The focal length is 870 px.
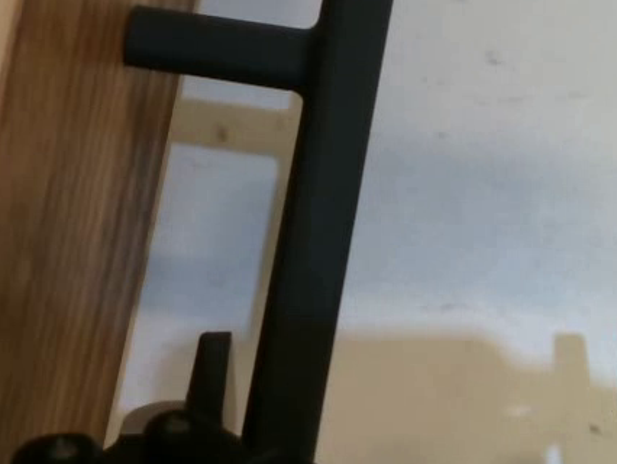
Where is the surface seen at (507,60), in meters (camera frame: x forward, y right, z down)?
(0.252, 0.057, -0.049)

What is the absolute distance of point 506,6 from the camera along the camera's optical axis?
0.254 metres

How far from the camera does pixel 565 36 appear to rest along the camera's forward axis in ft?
0.826

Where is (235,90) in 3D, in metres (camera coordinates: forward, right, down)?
(0.257, -0.022, -0.042)

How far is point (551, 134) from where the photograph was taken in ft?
0.813

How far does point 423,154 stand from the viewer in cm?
25.0

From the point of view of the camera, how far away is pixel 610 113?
0.248 metres

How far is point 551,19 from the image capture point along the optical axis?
253 mm

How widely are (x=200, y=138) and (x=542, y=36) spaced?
0.102 metres

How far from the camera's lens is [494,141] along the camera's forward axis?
24.9 centimetres

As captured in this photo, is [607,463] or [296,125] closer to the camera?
[607,463]

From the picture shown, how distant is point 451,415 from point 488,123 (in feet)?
0.266

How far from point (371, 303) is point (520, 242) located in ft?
0.144

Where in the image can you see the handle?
(309, 216)

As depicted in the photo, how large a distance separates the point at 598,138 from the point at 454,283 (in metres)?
0.057

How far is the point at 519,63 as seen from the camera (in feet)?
0.826
